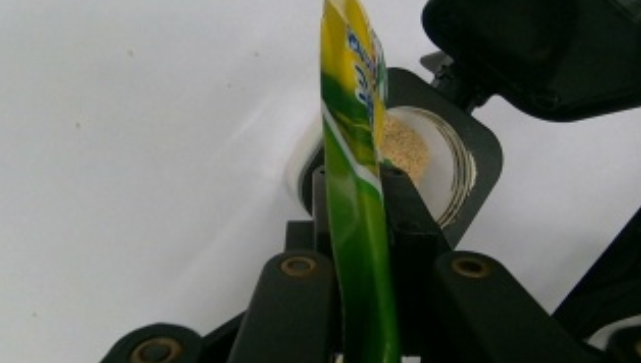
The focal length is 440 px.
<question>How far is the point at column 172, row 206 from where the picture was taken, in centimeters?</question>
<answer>roughly 25.0cm</answer>
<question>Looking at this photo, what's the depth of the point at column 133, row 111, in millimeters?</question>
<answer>roughly 242mm</answer>
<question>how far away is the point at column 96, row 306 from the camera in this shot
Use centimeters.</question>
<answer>roughly 24.7cm</answer>
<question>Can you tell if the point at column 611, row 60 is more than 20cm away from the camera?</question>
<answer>no</answer>
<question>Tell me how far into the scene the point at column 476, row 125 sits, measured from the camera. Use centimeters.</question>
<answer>roughly 19.0cm</answer>
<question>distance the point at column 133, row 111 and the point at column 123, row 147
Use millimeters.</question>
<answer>roughly 21mm</answer>
